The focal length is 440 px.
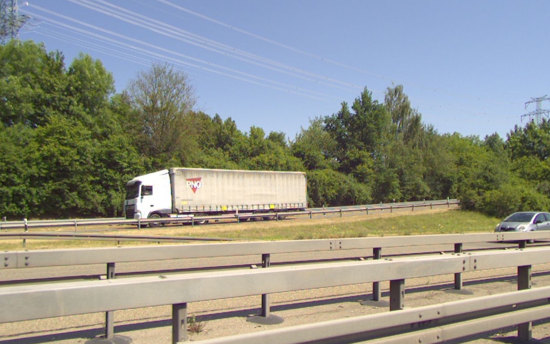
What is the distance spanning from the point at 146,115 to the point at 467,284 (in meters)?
39.2

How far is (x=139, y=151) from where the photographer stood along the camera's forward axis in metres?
42.2

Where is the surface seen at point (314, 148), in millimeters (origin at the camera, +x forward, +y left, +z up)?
(60167, -5325, 2929)

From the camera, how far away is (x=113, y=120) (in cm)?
4010

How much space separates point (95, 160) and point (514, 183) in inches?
1623

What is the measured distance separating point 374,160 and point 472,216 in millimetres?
20460

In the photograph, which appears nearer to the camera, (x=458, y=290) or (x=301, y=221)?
(x=458, y=290)

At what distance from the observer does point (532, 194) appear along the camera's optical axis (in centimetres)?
4682

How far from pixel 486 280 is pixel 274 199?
29.7 metres

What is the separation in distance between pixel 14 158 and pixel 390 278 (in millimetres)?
35453

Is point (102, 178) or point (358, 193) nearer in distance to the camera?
point (102, 178)

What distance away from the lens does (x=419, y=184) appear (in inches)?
2715

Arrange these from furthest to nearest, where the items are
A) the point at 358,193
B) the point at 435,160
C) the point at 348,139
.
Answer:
the point at 435,160 > the point at 348,139 > the point at 358,193

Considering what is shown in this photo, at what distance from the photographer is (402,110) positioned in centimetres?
7182

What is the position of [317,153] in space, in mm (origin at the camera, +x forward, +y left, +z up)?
(59374, -5690, 2348)

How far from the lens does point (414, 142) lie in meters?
66.8

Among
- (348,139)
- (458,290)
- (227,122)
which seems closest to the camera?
(458,290)

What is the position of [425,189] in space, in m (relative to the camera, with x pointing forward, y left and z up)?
(71.56, -24.13, -2.74)

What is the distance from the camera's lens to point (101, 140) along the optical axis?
42973mm

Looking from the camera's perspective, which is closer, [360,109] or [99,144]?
[99,144]

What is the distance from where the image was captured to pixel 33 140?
113 feet

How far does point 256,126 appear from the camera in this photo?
5228 centimetres

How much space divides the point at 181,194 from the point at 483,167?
35873mm
